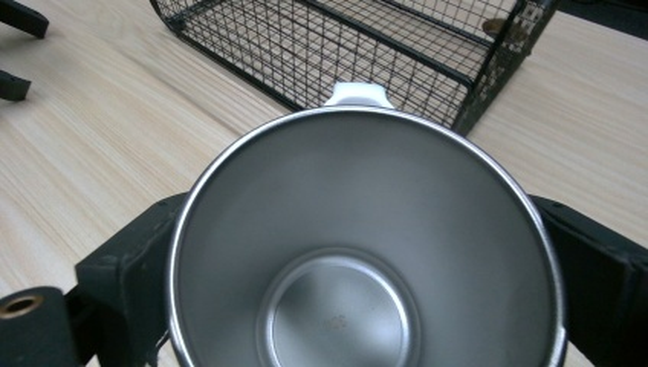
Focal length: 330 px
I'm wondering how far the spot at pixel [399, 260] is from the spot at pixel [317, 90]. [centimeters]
Looks like 23 cm.
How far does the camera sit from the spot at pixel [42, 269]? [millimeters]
208 mm from the camera.
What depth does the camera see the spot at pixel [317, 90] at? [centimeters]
The depth is 30 cm.
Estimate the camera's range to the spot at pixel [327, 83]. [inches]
Roughly 12 in from the viewpoint.
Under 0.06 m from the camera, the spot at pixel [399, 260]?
no
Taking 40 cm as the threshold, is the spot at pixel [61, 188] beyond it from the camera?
no
